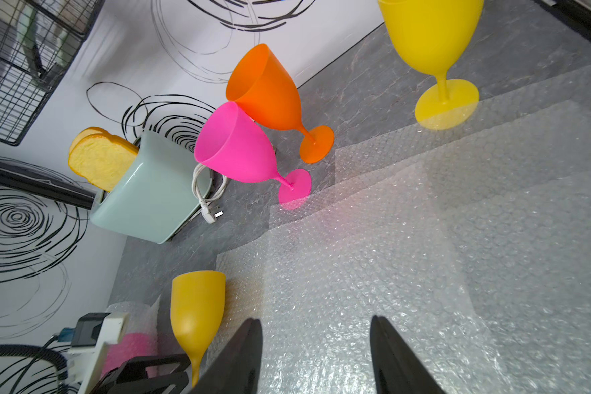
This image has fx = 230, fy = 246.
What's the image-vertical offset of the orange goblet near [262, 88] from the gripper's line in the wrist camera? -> up: 7.9 centimetres
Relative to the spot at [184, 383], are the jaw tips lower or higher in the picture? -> higher
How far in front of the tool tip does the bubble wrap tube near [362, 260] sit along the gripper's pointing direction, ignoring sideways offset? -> about 16.2 centimetres
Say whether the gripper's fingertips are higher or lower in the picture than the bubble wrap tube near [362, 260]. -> lower
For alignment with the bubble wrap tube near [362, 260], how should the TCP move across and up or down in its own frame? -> right: 5.8 centimetres; down: 10.3 centimetres
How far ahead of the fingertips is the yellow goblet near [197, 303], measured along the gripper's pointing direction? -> about 17.3 centimetres
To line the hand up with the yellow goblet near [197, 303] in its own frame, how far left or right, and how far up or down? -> left: 17.9 centimetres; down: 19.1 centimetres
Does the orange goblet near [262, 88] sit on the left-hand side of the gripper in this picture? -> yes
